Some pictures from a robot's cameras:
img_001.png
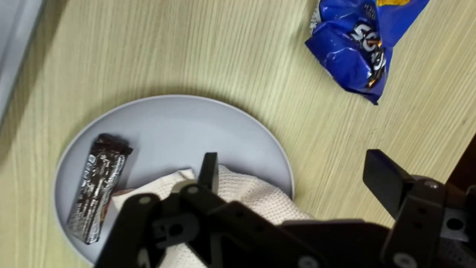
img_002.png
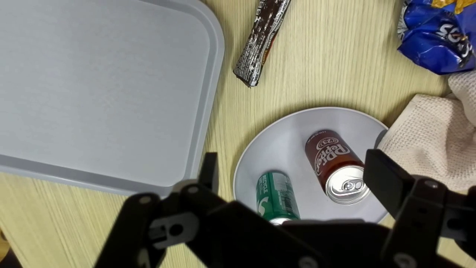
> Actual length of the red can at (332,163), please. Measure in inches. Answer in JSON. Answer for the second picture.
{"result_in": 4.3}
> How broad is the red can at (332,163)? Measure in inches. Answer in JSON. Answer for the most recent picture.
{"result_in": 2.1}
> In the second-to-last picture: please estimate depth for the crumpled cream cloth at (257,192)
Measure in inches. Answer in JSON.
{"result_in": 12.1}
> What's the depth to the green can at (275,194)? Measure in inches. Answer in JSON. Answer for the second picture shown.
{"result_in": 14.6}
